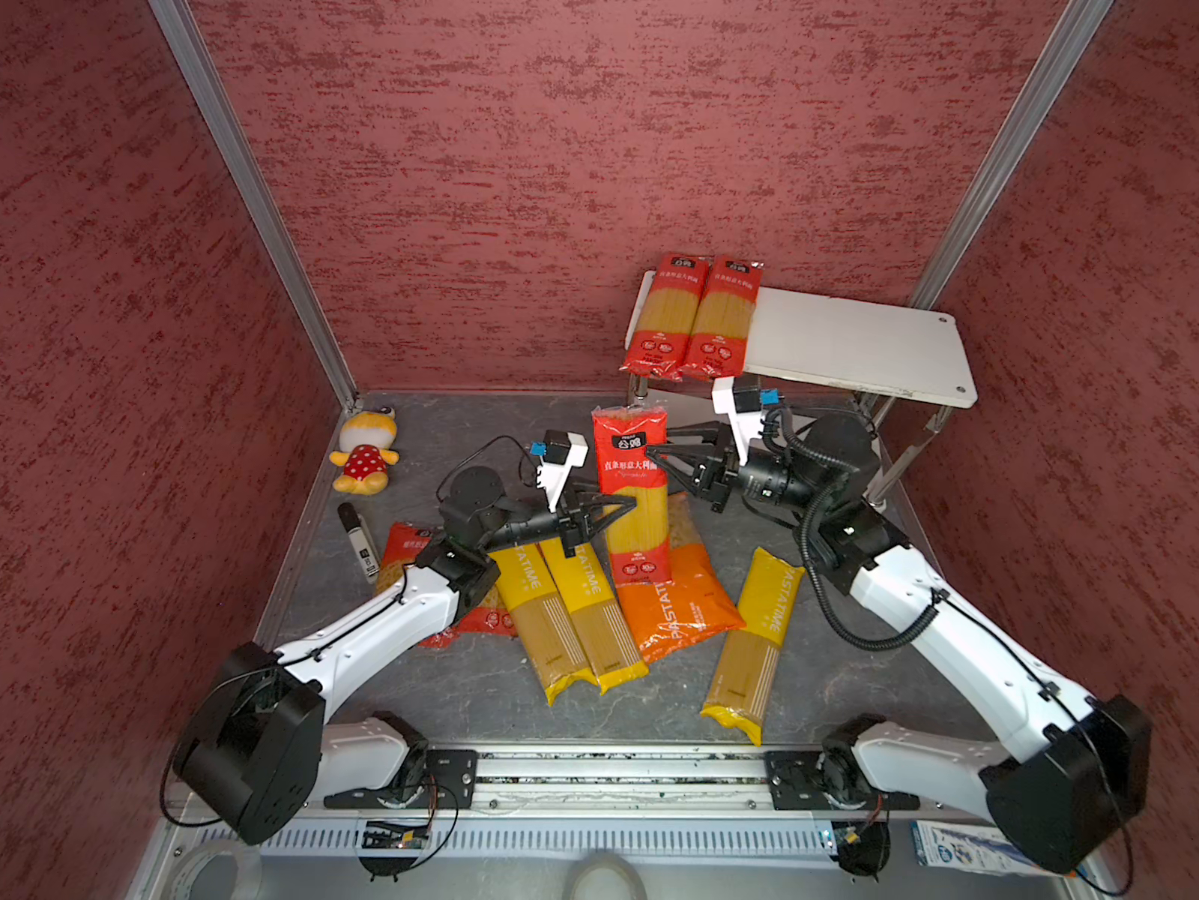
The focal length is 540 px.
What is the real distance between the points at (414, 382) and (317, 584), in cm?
49.4
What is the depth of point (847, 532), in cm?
54.8
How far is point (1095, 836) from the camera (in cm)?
41.0
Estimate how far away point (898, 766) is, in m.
0.587
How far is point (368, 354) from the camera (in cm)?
118.2
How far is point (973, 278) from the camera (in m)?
0.942
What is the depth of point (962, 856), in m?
0.693
